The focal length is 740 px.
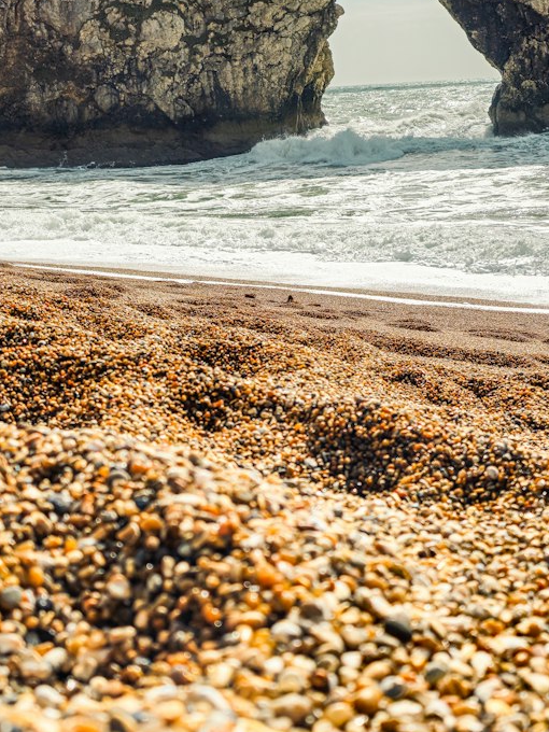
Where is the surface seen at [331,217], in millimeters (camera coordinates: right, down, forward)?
(1796, -4719, 23493)

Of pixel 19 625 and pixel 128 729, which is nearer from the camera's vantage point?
pixel 128 729

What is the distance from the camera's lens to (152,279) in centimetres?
1430

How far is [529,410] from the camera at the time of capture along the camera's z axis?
644 cm

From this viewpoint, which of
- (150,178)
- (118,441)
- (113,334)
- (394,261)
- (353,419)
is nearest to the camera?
(118,441)

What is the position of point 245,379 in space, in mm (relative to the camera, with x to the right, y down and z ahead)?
(-247, 115, 6374)

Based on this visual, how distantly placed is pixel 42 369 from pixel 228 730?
443 centimetres

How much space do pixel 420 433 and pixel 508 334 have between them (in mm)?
5931

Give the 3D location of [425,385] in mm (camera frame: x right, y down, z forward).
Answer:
(1425, 187, 6963)

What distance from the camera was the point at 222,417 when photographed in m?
5.75

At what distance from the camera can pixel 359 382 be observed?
265 inches

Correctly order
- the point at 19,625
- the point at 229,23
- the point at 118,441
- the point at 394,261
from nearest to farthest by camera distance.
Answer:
1. the point at 19,625
2. the point at 118,441
3. the point at 394,261
4. the point at 229,23

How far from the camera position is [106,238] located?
21.0 meters

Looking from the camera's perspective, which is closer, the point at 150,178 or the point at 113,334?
the point at 113,334

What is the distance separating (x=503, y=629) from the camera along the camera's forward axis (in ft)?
9.72

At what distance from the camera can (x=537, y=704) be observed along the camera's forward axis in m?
2.52

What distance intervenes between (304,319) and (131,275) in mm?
5755

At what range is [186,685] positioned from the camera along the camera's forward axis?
96.7 inches

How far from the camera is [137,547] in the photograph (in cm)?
321

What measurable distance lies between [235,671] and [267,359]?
4625 millimetres

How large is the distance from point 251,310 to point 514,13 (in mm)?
53177

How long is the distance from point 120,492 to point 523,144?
4804 cm

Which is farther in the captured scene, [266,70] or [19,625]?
[266,70]
